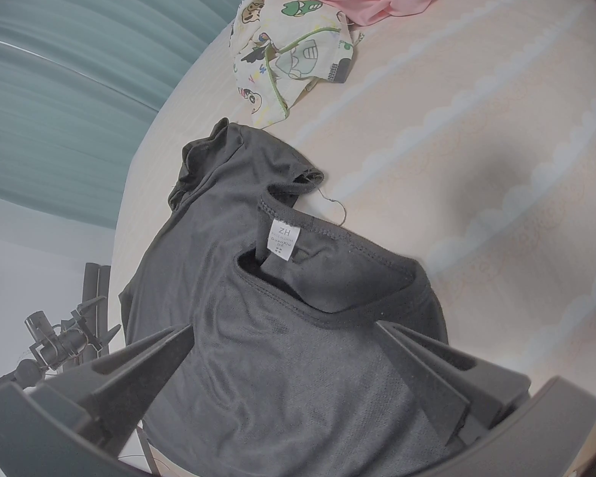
1. Estimate depth: the surface at (164, 376). Use centimeters.
roughly 5.9 centimeters
2. Which has more distance from the camera: the surface at (414, 209) or the surface at (370, 67)?
the surface at (370, 67)
3. What's the camera depth reading for the surface at (273, 60)? Use centimeters.
roughly 16.6 centimeters
4. The surface at (370, 67) to the surface at (275, 105), how far? Use centimeters.
roughly 10.7 centimeters
5. What distance separates the surface at (441, 300) from the surface at (164, 376)? Use centimeters.
roughly 14.2 centimeters
6. Is the surface at (209, 177) out past 20 centimeters from the camera? Answer yes or no.
yes
7. I want to know how far the surface at (273, 60) is from the surface at (414, 209). Use centimeters.
roughly 20.7 centimeters
8. the depth at the surface at (441, 300)? Use centimeters.
roughly 9.8 centimeters
